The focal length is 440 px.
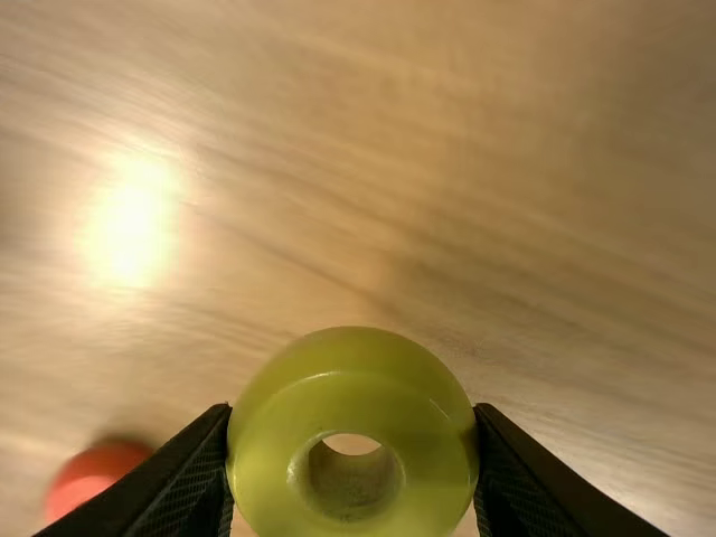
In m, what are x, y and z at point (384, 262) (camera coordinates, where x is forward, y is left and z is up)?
(0.151, -0.012, 0.003)

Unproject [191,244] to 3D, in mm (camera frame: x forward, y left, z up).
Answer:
(150, 55, 9)

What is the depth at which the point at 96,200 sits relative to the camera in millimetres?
147

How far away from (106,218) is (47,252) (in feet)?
0.087

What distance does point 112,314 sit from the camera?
0.159m

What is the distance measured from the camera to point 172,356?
0.535ft

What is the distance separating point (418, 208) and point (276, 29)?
0.071 metres

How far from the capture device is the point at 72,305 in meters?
0.158

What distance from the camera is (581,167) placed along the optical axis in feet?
0.459

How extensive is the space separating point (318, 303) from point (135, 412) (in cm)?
8.7

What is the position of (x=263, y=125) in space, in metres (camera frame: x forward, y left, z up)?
(0.138, 0.028, 0.046)

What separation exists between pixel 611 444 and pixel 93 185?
0.215 metres

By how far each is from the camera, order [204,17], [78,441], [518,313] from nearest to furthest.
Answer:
[204,17]
[518,313]
[78,441]

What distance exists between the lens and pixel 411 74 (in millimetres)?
133

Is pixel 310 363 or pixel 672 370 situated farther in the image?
pixel 672 370

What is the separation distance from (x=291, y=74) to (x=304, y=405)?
103 mm

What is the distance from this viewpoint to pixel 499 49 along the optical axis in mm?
130

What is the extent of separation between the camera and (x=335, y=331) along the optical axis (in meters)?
0.087

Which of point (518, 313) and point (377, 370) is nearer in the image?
point (377, 370)

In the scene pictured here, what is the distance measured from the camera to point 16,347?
0.164m

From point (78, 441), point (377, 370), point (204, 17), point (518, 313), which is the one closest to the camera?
point (377, 370)

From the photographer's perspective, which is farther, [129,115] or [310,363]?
[129,115]

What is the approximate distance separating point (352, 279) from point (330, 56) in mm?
72
